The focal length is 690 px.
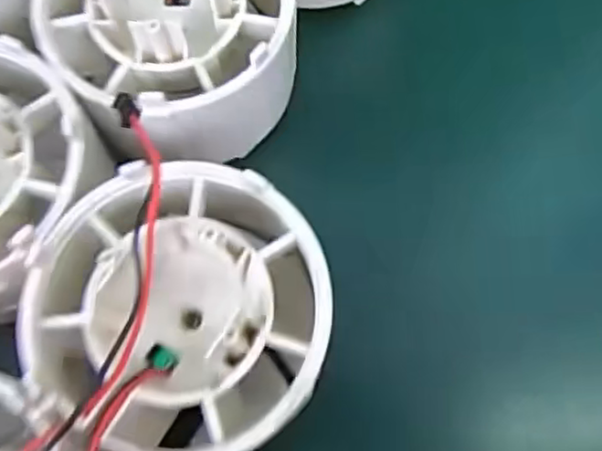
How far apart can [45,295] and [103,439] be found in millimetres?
26

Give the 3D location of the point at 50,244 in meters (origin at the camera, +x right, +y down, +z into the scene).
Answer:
(-0.043, 0.003, 0.120)

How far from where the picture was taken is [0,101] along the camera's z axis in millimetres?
131

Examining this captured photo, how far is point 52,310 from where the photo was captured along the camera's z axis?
0.396 ft

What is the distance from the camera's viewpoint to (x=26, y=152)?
5.05 inches

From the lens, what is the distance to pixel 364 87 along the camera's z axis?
0.202 m

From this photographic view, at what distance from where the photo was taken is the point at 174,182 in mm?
124

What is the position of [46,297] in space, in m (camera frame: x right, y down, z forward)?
(-0.044, 0.012, 0.119)

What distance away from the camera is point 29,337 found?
0.381 feet

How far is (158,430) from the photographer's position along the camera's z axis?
126 mm

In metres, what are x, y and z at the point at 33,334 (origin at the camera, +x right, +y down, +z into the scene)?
(-0.045, 0.018, 0.117)

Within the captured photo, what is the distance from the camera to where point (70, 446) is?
0.113m

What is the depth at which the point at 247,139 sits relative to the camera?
16.4 cm

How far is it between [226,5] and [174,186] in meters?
0.040
